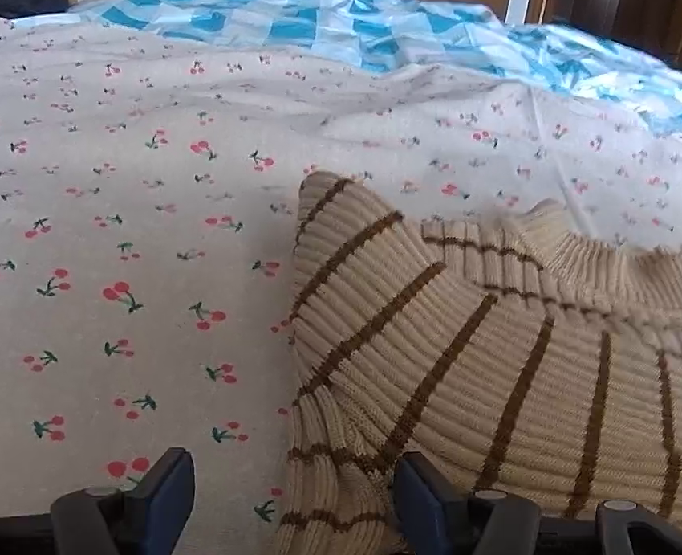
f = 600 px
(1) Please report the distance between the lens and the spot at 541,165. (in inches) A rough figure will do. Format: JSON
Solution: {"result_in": 16}
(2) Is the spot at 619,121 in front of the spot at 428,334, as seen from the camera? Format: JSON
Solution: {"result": false}
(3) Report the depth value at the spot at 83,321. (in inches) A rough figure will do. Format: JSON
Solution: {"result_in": 9}
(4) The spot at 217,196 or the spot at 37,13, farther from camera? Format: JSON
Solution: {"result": "spot at 37,13"}
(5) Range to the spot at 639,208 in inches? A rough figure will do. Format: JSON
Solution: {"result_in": 16}
